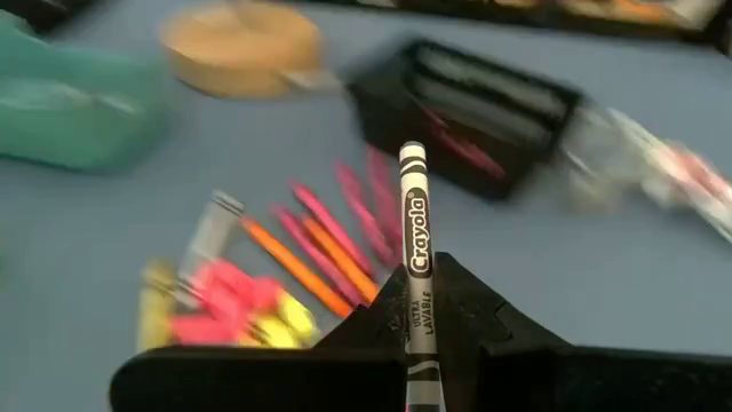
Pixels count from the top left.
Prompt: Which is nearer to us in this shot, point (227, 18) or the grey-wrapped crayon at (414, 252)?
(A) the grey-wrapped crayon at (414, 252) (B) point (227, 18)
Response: A

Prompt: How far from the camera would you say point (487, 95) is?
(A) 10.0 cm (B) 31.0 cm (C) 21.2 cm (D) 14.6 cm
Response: B

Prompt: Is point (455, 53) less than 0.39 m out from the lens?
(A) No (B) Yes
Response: B

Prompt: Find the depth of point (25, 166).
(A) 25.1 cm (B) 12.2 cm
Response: A

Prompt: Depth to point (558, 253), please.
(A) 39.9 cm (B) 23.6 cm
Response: B

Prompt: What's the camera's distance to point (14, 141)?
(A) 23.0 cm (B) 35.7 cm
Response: A

